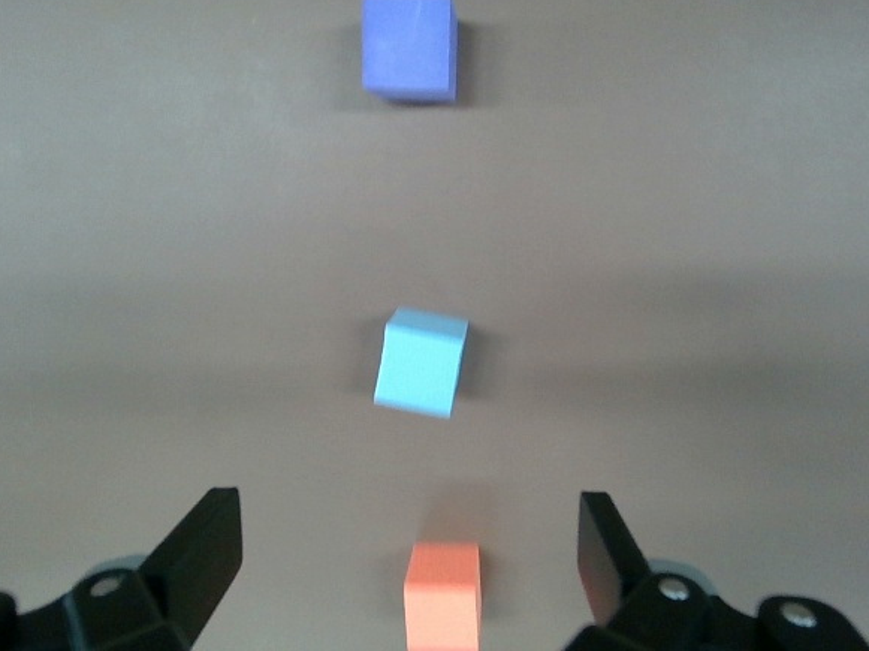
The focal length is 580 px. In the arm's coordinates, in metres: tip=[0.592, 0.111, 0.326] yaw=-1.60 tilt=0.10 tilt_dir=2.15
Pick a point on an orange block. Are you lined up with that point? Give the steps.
Orange block: pixel (441, 584)
Spot straight below the gripper: (470, 297)
Gap right in the image ≈ -0.023 m
Gap up in the image ≈ -0.237 m
Image right, in the arm's axes = (cos(yaw), sin(yaw)) = (cos(-1.60), sin(-1.60)) = (-0.029, -1.000)
Image up, in the arm's axes = (-sin(yaw), cos(yaw)) = (1.000, -0.029)
Move = gap right × image right + gap up × image up = -0.023 × (-0.029, -1.000) + (-0.237) × (1.000, -0.029) = (-0.236, 0.030) m
Target = tip + move = (0.592, 0.111) + (-0.236, 0.030) = (0.356, 0.141) m
Length of the move = √((-0.236)² + 0.030²) = 0.238 m
Lined up (within 0.02 m)? 0.238 ≥ 0.02, so no
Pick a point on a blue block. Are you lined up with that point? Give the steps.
Blue block: pixel (409, 29)
Spot straight below the gripper: (470, 297)
Gap right in the image ≈ -0.038 m
Gap up in the image ≈ 0.197 m
Image right, in the arm's axes = (cos(yaw), sin(yaw)) = (cos(-1.60), sin(-1.60)) = (-0.029, -1.000)
Image up, in the arm's axes = (-sin(yaw), cos(yaw)) = (1.000, -0.029)
Move = gap right × image right + gap up × image up = -0.038 × (-0.029, -1.000) + 0.197 × (1.000, -0.029) = (0.198, 0.032) m
Target = tip + move = (0.592, 0.111) + (0.198, 0.032) = (0.790, 0.143) m
Length of the move = √(0.198² + 0.032²) = 0.201 m
Lined up (within 0.02 m)? 0.201 ≥ 0.02, so no
